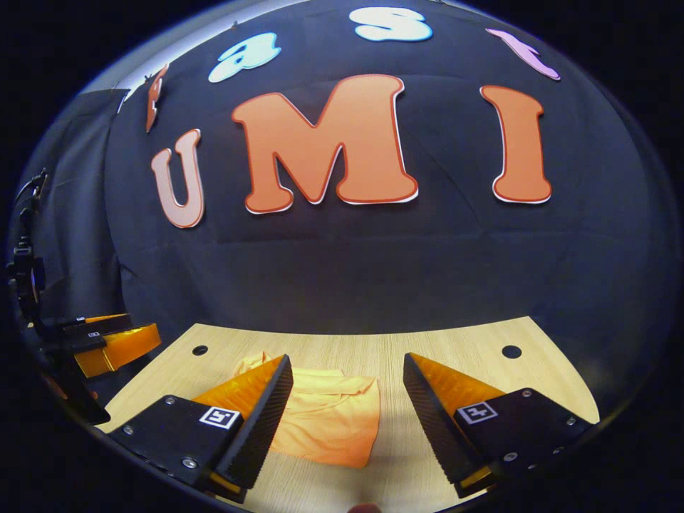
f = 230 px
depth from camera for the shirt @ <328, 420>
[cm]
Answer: The depth is 28.4 cm.
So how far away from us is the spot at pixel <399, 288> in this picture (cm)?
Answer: It's roughly 48.7 cm from the lens.
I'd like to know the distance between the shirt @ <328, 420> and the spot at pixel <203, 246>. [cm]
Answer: Roughly 54.7 cm in a straight line.
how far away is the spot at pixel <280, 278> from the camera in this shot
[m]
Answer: The camera is 0.525 m from the spot at pixel <280, 278>.
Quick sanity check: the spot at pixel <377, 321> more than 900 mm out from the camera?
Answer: nope
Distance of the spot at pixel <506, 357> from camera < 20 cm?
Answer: nope
